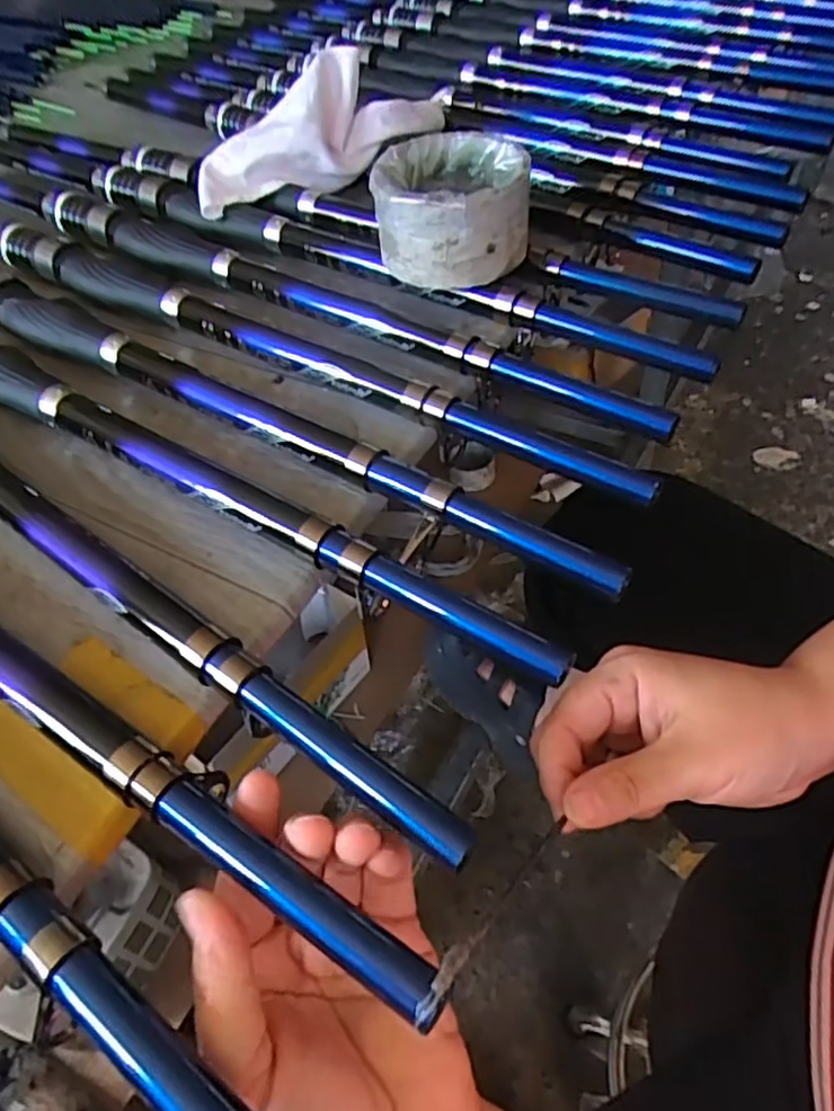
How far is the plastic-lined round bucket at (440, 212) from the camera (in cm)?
37.8
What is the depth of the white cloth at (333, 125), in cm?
47.1
